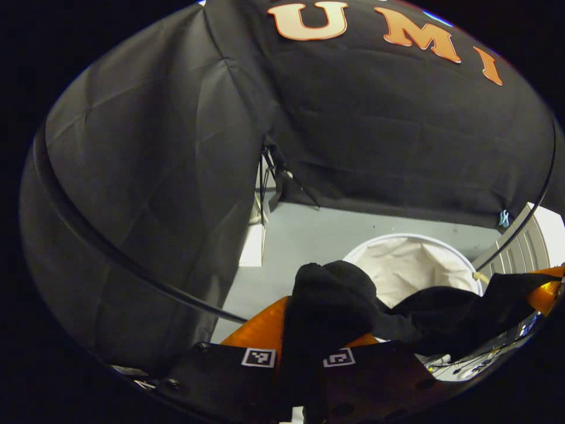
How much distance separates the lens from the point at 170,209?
0.564 metres

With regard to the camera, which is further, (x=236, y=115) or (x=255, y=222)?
(x=255, y=222)

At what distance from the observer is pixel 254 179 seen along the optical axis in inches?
37.83

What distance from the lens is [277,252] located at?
38.74 inches

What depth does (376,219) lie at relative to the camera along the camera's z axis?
1013 mm

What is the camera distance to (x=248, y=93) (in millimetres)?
695

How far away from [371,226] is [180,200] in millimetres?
969

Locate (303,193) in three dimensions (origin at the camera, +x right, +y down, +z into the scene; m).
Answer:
(0.125, -0.128, 1.127)

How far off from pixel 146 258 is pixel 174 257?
126mm

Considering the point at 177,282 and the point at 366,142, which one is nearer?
the point at 177,282

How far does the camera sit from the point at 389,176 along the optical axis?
33.58 inches

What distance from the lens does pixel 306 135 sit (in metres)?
0.858

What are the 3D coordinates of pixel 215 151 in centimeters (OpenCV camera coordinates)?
(-28.0, -28.1, 70.9)

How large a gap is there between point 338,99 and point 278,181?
609 millimetres

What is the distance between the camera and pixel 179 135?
0.546m

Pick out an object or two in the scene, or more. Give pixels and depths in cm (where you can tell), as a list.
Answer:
- grey floor (311, 236): 102.4 cm
- black garment (334, 306)
- laundry hamper (415, 268)

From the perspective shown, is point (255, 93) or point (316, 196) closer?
point (255, 93)

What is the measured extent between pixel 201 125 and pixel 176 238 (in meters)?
0.488
